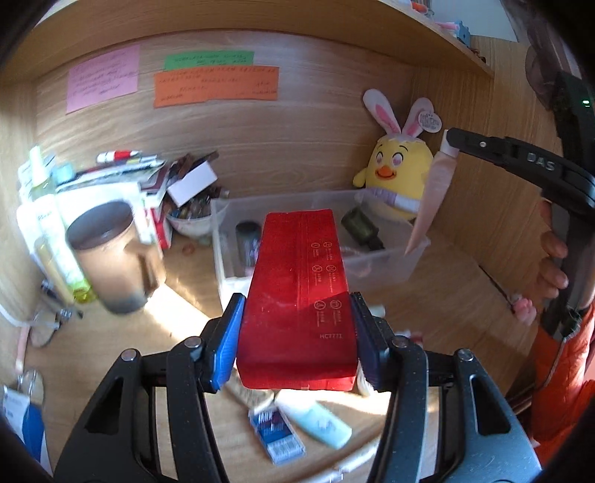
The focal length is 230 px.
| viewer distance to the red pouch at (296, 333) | 9.7 centimetres |
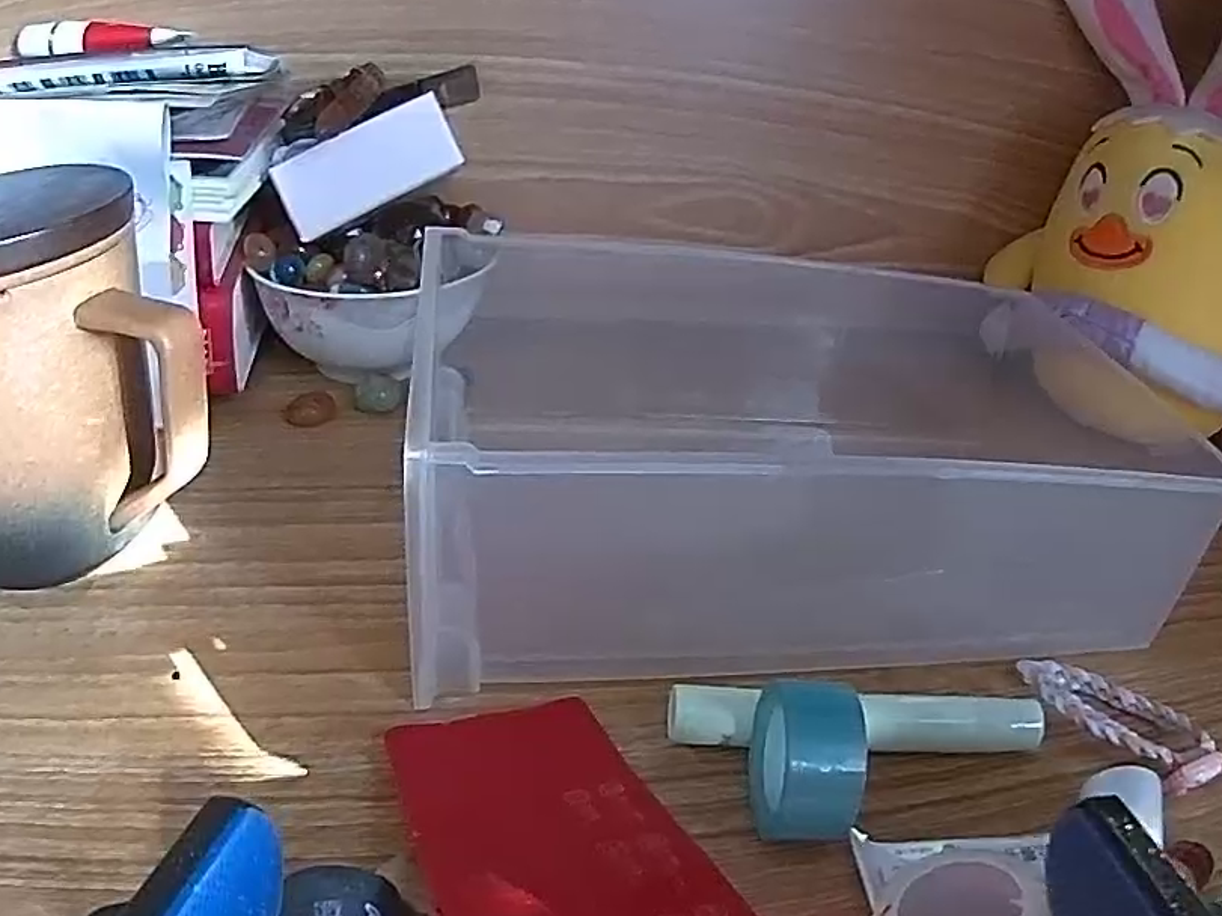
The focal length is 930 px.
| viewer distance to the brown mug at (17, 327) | 19.8 centimetres |
